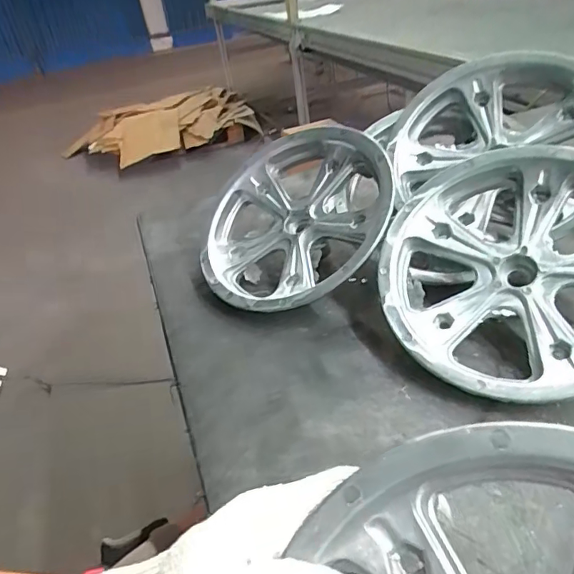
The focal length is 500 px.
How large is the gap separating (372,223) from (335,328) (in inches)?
3.97

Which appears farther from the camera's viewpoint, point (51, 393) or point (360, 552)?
point (51, 393)

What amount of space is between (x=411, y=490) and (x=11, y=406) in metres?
1.685

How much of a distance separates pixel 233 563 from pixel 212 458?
17.6cm

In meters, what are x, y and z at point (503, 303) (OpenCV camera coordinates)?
(0.173, 0.013, 0.401)

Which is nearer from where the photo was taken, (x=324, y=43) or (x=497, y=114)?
(x=497, y=114)

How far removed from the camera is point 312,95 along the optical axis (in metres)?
2.662

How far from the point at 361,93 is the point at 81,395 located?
1975 mm

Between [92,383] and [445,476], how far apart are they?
5.025ft

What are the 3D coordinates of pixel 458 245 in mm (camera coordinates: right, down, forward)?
(149, -36, 436)

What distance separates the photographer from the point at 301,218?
1.747 feet

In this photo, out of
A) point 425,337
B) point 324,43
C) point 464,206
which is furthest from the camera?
point 324,43

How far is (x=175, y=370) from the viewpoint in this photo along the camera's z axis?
45.0cm

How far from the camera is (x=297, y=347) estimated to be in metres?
0.445

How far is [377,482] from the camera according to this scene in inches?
8.25

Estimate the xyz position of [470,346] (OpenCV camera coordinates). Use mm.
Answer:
(153, 49, 417)

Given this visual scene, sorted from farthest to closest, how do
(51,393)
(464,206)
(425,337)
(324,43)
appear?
(324,43), (51,393), (464,206), (425,337)

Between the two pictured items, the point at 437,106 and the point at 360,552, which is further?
the point at 437,106

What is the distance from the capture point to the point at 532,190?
423mm

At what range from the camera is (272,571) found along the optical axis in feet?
0.640

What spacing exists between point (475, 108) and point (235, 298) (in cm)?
31.6

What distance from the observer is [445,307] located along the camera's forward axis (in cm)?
41.5

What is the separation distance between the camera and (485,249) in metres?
0.428
